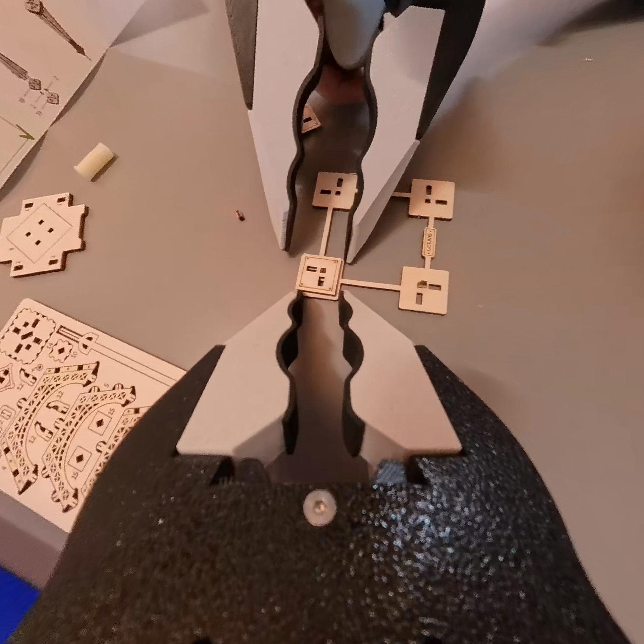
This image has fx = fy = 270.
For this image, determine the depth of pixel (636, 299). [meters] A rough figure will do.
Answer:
0.14
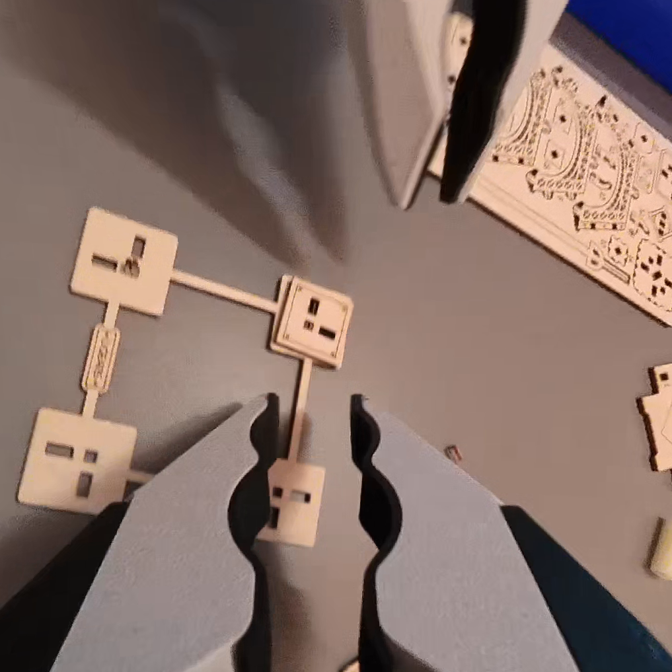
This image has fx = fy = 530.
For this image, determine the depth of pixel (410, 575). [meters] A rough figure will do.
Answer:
0.07
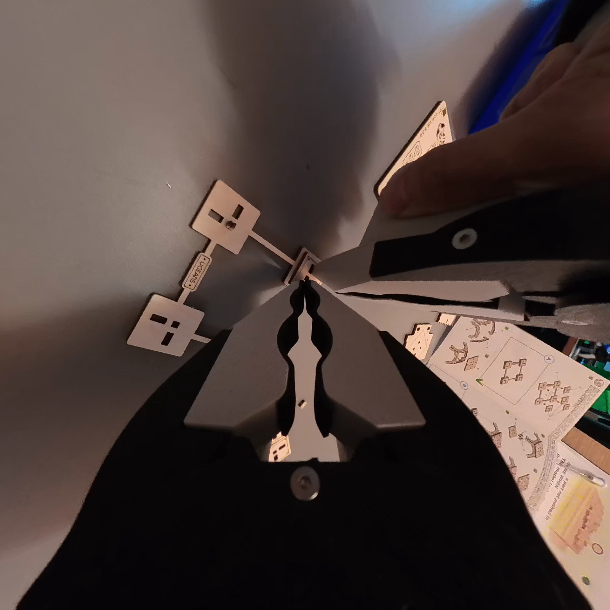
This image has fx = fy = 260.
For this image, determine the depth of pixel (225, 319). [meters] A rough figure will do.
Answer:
0.14
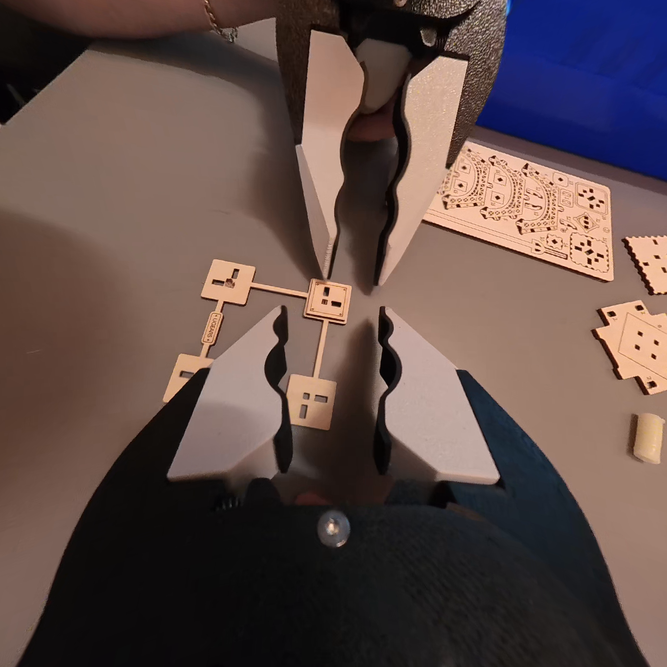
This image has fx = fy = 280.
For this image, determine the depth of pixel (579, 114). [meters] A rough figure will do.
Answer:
0.21
